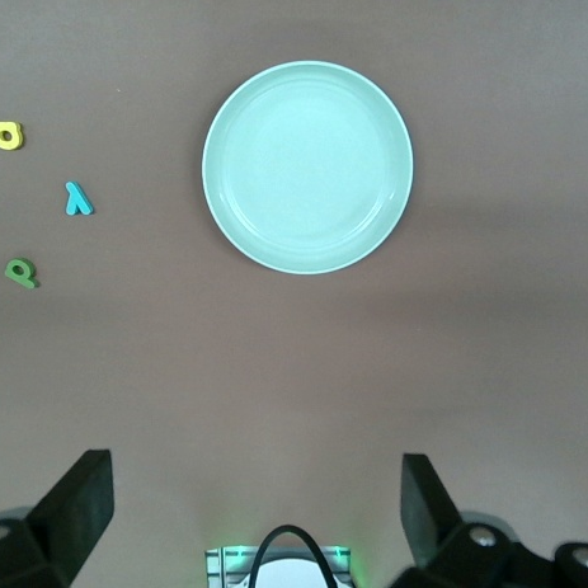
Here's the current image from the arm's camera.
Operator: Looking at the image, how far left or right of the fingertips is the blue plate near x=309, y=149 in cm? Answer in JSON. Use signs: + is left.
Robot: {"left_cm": -2.8}
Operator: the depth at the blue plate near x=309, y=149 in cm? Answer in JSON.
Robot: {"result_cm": 47.4}
